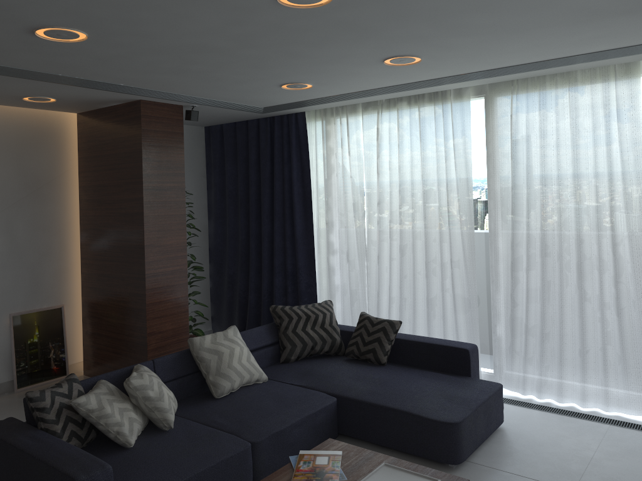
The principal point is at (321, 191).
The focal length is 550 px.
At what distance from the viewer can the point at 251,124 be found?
20.4ft

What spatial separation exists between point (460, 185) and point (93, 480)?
352cm

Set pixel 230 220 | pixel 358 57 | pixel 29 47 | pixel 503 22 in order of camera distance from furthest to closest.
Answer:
1. pixel 230 220
2. pixel 358 57
3. pixel 29 47
4. pixel 503 22

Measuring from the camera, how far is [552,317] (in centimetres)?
434

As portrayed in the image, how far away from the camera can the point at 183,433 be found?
322cm

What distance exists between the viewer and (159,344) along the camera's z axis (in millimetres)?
4857

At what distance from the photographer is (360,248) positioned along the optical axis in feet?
17.9

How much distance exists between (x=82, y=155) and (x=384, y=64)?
3.21 m

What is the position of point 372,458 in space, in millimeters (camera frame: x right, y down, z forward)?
(259, 1343, 2775)

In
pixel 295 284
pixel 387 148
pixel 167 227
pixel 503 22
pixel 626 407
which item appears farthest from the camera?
pixel 295 284

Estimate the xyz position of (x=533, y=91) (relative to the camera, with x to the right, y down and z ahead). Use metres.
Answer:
(1.70, -0.80, 4.42)

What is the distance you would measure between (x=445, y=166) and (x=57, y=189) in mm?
3680

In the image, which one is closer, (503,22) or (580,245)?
(503,22)

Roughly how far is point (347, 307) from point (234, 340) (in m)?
1.78

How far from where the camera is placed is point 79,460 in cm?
250

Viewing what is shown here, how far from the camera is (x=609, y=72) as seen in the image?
13.2 ft

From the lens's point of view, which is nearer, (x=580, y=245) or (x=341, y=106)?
(x=580, y=245)

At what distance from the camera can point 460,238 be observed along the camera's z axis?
4848 millimetres

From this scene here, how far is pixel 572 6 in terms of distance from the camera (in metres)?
2.70

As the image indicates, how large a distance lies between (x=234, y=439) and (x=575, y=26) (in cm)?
299

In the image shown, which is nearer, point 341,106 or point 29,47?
point 29,47

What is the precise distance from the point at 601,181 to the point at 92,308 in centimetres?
457

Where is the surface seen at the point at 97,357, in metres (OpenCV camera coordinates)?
(-2.11, 1.57, 5.23)
